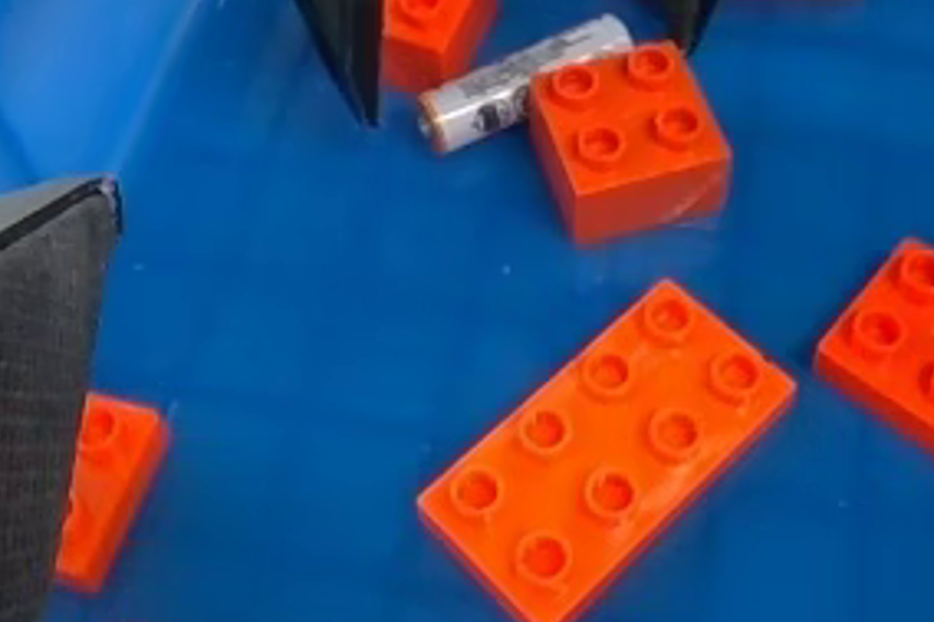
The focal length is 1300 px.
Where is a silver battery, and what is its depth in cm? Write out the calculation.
Pixel: (485, 103)
Endpoints: (422, 130), (629, 37)
Span in the image = sqrt((629 - 422)^2 + (130 - 37)^2) = 227 px
Physical span: about 4.4 cm
Distance from the camera = focal length * physical span / span in the image = 1300 * 4.4 / 227 = 25.2 cm
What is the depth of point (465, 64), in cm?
26.3
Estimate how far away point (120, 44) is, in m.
0.257
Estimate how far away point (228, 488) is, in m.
0.213
